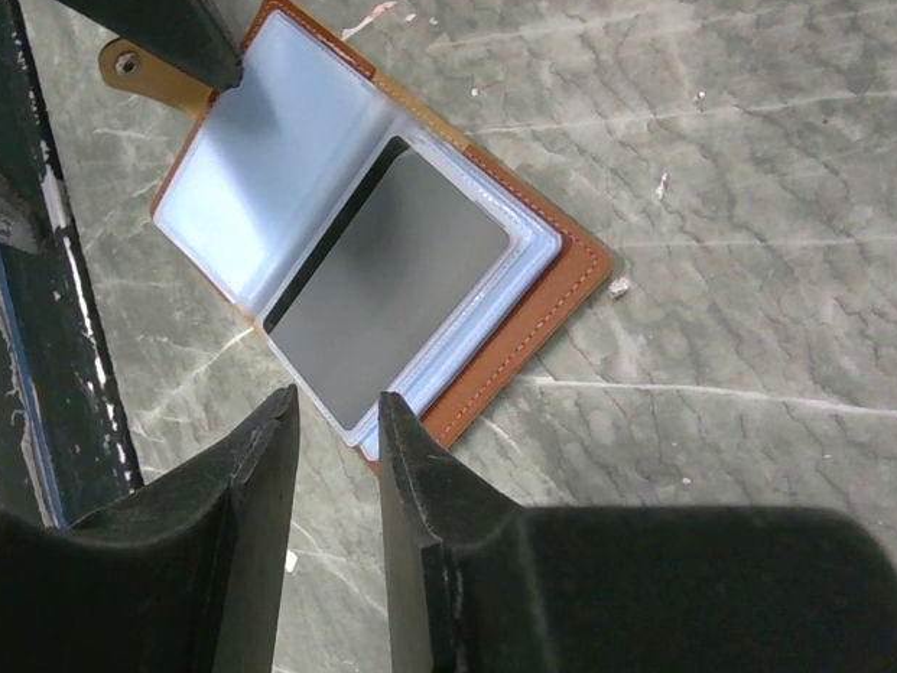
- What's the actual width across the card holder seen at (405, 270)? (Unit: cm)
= 9.8
